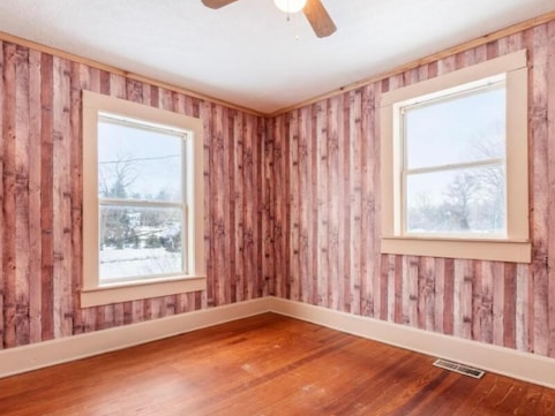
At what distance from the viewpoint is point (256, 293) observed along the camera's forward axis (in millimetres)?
4436

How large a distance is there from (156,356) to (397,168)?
2811 millimetres

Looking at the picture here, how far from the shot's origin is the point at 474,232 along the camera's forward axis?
2.81 meters

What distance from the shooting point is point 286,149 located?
4462mm

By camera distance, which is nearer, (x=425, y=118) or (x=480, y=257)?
(x=480, y=257)

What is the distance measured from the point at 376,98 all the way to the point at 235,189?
191cm

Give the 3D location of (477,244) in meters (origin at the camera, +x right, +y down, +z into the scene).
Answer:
(1.61, 0.30, 2.70)

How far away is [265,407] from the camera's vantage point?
2.11m

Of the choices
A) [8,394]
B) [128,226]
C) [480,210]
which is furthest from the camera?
[128,226]

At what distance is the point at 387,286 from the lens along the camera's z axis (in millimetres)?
3327

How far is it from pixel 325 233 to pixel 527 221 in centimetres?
198

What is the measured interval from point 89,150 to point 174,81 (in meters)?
1.11

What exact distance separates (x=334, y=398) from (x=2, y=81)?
3.42 meters

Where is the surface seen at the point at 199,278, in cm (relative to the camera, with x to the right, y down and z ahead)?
(-87, 79, 386)

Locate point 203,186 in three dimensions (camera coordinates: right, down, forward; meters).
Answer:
(-0.82, -0.24, 3.97)

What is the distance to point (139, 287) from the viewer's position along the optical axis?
3417 millimetres

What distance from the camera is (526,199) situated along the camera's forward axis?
8.14 ft

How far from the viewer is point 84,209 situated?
3166mm

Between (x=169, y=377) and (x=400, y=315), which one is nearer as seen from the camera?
(x=169, y=377)

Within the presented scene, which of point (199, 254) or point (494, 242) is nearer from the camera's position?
point (494, 242)

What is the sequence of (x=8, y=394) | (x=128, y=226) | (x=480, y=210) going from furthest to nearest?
(x=128, y=226) → (x=480, y=210) → (x=8, y=394)

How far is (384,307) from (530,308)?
4.02 ft

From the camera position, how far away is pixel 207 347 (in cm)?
321
